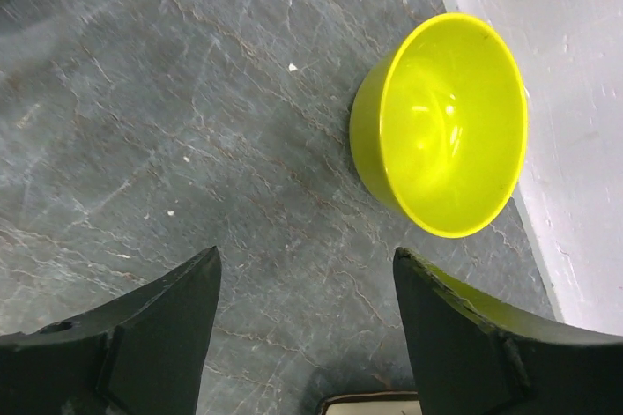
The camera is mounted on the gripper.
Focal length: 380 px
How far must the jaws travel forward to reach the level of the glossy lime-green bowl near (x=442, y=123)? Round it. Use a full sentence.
Along where the gripper points, the separation between its tips and the glossy lime-green bowl near (x=442, y=123) is 0.12 metres.
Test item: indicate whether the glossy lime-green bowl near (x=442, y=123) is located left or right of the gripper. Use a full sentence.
Compared with the jaws, the glossy lime-green bowl near (x=442, y=123) is off to the right.
